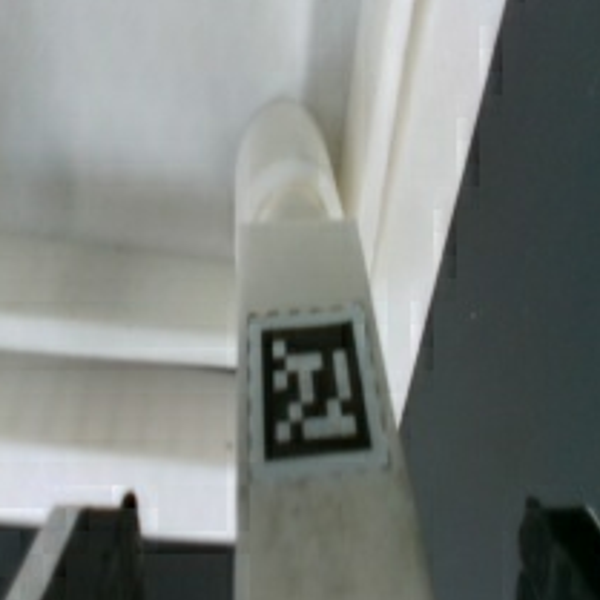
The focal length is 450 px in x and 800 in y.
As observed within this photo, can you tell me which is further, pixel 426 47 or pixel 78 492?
pixel 78 492

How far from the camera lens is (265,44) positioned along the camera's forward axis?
14.2 cm

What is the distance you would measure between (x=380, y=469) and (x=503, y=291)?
0.128 meters

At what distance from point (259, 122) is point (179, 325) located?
0.045 metres

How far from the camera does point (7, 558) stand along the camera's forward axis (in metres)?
0.197

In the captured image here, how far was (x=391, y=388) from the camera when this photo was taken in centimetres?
16.0

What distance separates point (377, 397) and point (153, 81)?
93 millimetres

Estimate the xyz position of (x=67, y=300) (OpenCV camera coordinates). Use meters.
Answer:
(-0.072, 0.000, 0.141)

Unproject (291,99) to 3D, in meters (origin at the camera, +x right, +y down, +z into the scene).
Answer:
(-0.003, -0.037, 0.149)

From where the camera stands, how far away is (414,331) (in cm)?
15.2

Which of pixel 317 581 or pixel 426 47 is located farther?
pixel 426 47

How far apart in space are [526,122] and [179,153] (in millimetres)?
124

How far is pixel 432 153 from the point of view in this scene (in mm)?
132

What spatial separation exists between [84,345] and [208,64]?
2.43 inches

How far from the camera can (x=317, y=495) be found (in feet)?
0.270

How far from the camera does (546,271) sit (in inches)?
7.46

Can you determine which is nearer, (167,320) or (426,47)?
(426,47)

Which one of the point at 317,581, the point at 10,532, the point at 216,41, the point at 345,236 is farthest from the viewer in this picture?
the point at 10,532

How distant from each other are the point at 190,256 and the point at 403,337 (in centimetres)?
7.6

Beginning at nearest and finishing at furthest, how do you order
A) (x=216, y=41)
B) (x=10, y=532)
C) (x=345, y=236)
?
(x=345, y=236) → (x=216, y=41) → (x=10, y=532)

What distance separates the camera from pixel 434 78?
0.125 m

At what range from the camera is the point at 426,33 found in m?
0.121

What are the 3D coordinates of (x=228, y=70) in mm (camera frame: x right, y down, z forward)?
(-23, -41, 144)
